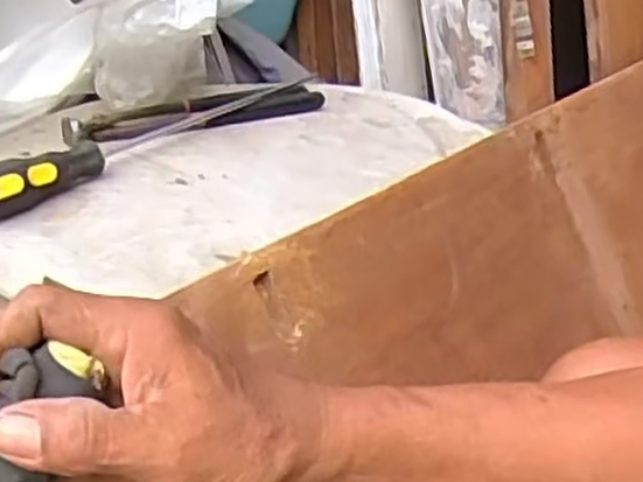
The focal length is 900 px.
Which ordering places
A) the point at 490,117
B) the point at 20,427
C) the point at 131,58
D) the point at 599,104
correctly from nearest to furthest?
the point at 20,427 < the point at 131,58 < the point at 599,104 < the point at 490,117

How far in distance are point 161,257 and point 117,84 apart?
0.236 metres

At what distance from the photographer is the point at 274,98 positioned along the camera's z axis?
0.739 metres

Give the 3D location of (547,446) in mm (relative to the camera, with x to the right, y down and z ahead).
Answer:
(89, 81, 371)

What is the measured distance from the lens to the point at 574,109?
704 mm

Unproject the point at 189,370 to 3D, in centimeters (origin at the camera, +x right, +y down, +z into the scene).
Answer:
(-4.9, 4.8, 33.2)

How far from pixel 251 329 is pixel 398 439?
4.68 inches

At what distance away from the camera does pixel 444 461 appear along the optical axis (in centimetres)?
36.8

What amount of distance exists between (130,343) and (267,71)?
27.22 inches

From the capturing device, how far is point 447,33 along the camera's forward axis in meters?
0.936

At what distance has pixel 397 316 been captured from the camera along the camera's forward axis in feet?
1.740

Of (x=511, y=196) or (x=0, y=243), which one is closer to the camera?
(x=0, y=243)

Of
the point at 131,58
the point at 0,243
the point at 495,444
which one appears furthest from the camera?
the point at 131,58

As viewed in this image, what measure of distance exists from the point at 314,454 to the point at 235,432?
3.6 centimetres

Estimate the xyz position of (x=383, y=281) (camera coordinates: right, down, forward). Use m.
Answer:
(0.035, 0.024, 0.533)

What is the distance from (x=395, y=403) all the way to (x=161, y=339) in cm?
10.0

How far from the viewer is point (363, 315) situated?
51.3cm

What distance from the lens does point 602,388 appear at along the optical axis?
0.383 meters

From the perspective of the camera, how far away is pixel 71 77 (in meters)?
0.739

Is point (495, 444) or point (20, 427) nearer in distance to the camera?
point (20, 427)

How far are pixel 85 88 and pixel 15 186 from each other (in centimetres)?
22.1

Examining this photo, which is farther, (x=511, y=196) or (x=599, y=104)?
(x=599, y=104)

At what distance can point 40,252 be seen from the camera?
50.7 centimetres
